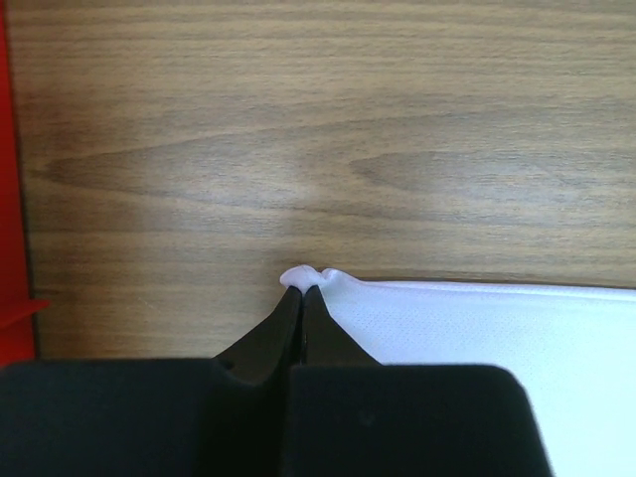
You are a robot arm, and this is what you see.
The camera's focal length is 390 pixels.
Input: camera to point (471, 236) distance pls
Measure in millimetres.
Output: 148 millimeters.
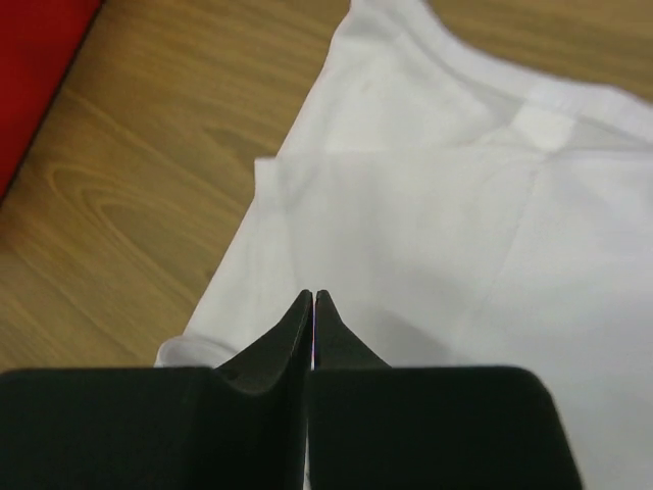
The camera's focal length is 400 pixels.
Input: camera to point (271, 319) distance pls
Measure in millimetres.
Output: 211 millimeters.
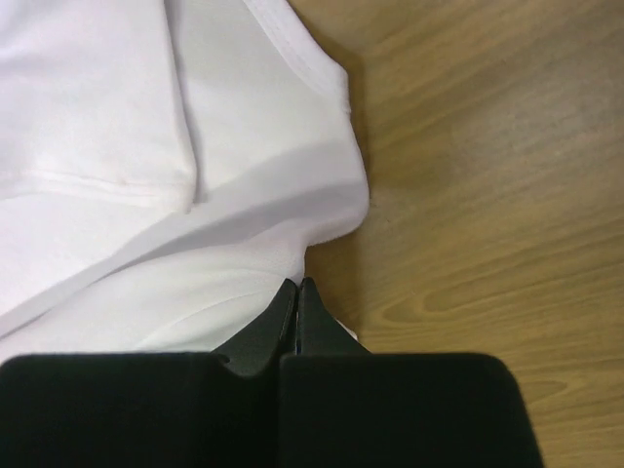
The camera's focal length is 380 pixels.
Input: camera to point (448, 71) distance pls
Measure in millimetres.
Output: 151 millimeters.
